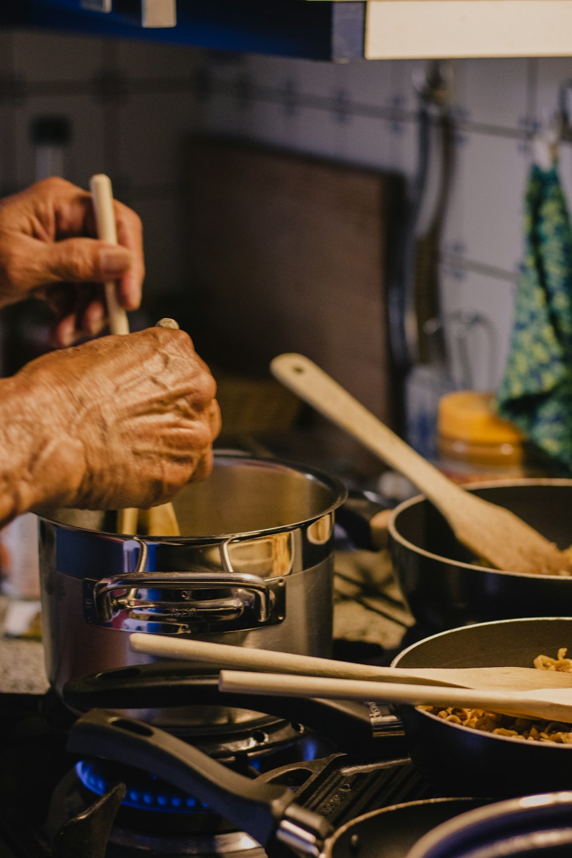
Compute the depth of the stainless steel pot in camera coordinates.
0.93 metres
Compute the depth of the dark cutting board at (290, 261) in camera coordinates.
2.21 metres
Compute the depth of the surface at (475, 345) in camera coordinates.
1.85 metres
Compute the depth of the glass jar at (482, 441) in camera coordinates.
1.52 metres
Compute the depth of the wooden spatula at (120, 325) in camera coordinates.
1.16 metres
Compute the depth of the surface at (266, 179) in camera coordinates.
2.23 metres
